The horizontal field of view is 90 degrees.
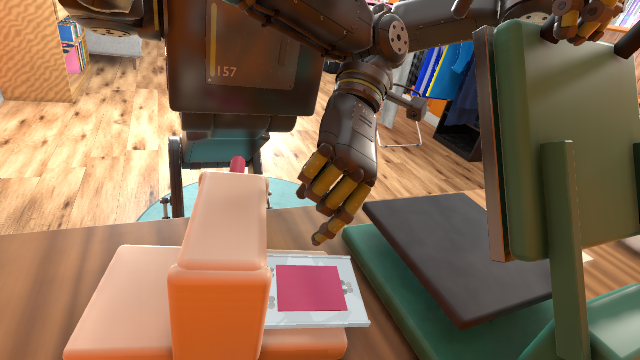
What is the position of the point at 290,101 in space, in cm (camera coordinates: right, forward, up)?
(-5.9, 64.1, 15.7)

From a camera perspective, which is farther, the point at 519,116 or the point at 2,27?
the point at 2,27

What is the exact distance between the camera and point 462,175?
9.182ft

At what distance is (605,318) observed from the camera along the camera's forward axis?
31.1 cm

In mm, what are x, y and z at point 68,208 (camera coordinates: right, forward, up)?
(-1238, 1574, -140)

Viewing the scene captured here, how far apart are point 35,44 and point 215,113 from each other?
8.517 feet

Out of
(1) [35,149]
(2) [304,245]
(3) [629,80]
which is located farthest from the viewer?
(1) [35,149]

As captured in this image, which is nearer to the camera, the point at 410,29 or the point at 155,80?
the point at 410,29

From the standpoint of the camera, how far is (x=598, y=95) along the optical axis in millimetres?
353

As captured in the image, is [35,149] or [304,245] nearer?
[304,245]

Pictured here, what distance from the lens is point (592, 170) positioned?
34.1 centimetres

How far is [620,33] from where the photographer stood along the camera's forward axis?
236.6 centimetres

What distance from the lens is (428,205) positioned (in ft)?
1.879

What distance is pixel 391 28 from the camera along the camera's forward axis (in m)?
0.367

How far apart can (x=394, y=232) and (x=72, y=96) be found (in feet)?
10.002

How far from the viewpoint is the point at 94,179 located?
5.912ft

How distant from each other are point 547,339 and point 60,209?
1939 millimetres

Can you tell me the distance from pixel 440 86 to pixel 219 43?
7.207 feet

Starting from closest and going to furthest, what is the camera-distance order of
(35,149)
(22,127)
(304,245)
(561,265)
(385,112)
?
(561,265), (304,245), (35,149), (22,127), (385,112)

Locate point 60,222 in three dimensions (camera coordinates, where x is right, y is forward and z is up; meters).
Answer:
(-1.208, 1.489, -0.198)

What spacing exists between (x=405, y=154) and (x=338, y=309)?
8.832 feet

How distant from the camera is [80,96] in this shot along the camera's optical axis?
2.698m

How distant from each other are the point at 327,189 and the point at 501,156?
179 millimetres
